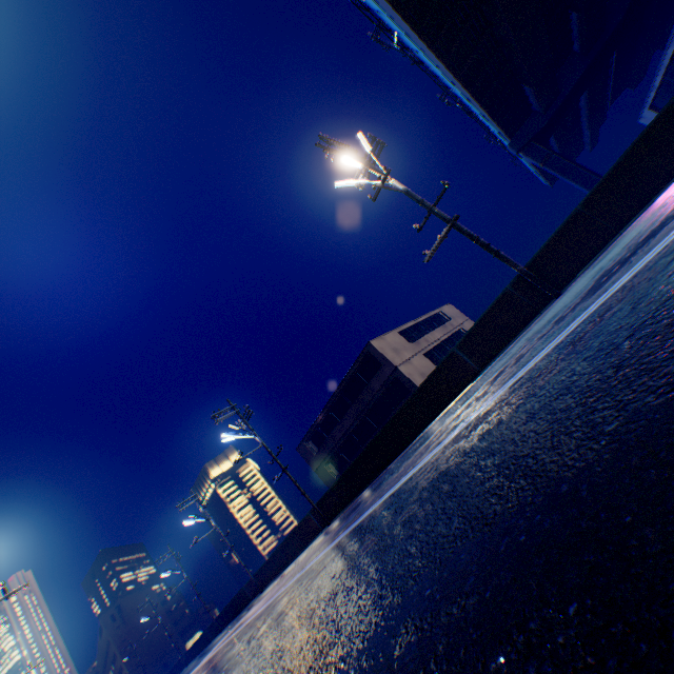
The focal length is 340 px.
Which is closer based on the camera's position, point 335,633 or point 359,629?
point 359,629

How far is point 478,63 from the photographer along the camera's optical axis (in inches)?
964

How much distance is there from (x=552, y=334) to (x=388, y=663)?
4612mm

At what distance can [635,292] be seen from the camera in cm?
262

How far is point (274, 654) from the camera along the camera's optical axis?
314 cm

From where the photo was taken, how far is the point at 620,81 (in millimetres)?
61188

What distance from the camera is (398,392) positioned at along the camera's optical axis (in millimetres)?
27344

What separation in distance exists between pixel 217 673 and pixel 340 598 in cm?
550

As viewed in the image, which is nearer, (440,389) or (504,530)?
(504,530)

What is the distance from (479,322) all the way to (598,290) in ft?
25.0

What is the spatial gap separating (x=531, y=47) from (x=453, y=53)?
8426 millimetres

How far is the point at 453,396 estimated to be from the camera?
42.7 feet

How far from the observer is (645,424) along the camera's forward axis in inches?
43.2

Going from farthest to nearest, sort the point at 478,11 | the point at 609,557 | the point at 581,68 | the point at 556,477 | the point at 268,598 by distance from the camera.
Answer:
the point at 581,68, the point at 478,11, the point at 268,598, the point at 556,477, the point at 609,557

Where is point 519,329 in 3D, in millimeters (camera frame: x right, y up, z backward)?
(6015, 260, -11094)

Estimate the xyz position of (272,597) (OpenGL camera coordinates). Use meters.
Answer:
(-1.94, -7.81, -10.09)

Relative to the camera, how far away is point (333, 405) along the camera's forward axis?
32.0 metres

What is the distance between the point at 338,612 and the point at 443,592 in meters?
1.51

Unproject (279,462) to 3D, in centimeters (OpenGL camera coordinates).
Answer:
(-344, -754, -2020)

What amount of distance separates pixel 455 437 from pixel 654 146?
374 inches

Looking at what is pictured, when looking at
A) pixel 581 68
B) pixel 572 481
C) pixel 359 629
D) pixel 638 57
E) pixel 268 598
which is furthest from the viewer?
pixel 638 57

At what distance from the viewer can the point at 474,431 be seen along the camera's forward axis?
3.71 m

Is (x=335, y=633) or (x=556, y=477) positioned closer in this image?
(x=556, y=477)
